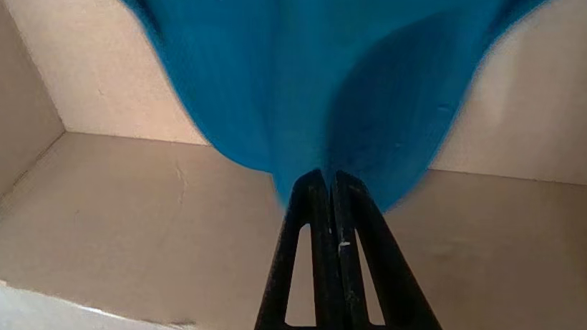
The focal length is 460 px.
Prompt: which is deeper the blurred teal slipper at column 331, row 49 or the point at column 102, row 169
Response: the point at column 102, row 169

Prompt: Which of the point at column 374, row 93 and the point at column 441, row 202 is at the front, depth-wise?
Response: the point at column 374, row 93

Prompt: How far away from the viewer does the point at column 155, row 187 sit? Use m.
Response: 0.243 m

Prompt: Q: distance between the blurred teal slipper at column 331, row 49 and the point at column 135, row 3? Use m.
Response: 0.087 m

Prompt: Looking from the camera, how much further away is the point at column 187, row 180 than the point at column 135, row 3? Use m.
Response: 0.048 m

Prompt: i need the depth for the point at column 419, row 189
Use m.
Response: 0.221 m

